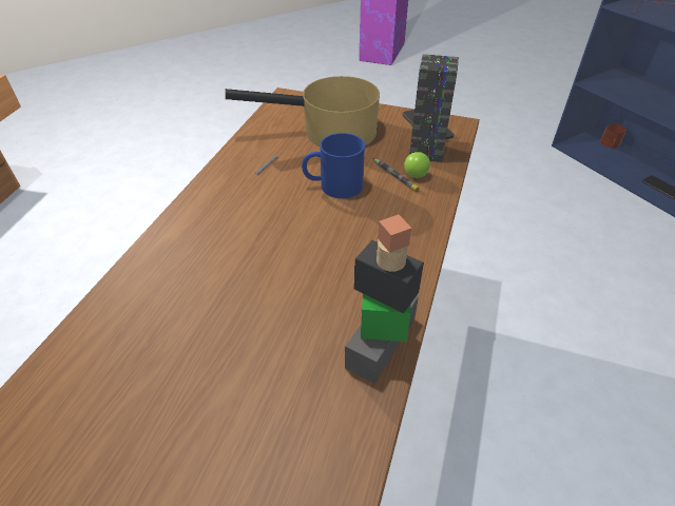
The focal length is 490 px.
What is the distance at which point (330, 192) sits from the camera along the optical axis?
96.7 cm

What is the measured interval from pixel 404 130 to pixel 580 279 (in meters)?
0.974

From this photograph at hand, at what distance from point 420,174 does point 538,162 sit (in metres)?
1.469

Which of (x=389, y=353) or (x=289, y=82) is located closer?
(x=389, y=353)

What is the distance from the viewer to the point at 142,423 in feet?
2.091

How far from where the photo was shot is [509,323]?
1586 millimetres

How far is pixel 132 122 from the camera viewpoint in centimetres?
249.9

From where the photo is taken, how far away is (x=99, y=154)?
2.294m

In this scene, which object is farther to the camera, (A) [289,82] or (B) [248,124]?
(A) [289,82]

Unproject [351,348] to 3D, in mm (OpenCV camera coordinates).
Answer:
(19, 127, 654)

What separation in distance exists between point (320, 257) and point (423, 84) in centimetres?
39.7

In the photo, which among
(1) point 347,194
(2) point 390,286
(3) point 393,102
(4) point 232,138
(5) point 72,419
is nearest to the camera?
(2) point 390,286

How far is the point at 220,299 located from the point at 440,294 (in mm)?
1040

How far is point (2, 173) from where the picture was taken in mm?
2010

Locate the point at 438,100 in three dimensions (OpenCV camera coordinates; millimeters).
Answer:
(197, -299, 961)

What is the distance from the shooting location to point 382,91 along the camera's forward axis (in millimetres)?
2734

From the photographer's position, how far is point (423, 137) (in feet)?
3.358
